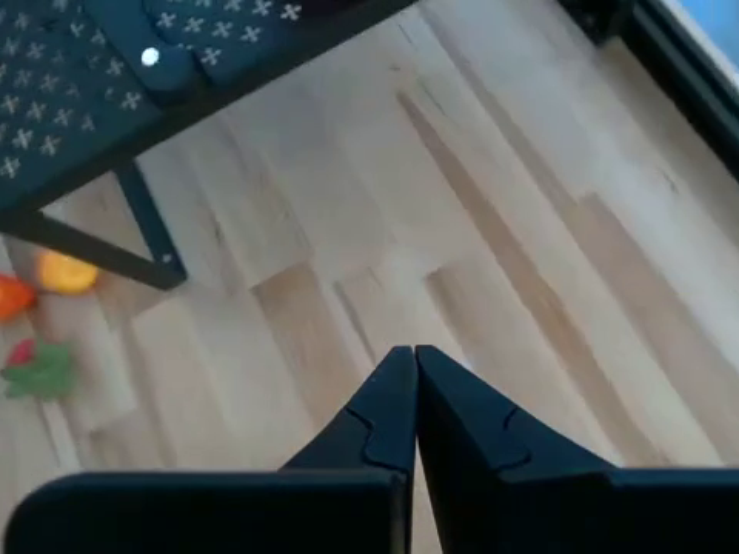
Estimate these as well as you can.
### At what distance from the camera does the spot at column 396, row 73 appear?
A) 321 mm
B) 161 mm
A) 321 mm

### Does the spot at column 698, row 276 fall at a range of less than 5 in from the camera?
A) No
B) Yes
A) No

